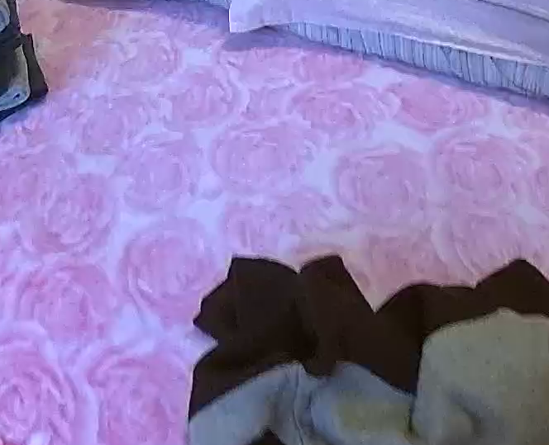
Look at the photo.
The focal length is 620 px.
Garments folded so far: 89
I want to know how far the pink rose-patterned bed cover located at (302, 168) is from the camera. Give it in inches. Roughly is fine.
27 inches
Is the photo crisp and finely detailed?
No, it looks rather soft and grainy, with fine details blurred.
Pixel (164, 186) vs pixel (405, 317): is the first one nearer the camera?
No
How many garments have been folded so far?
So far, 89 garments have been folded.
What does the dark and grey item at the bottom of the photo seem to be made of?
It seems to be made of soft fabric.
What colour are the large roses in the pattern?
The roses are pink.
